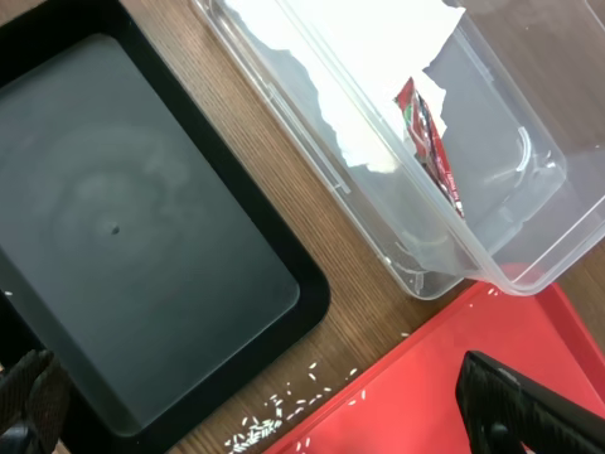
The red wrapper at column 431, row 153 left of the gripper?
no
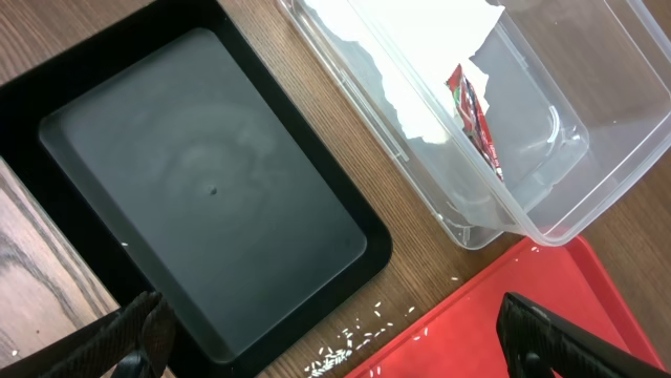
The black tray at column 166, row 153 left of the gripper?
yes
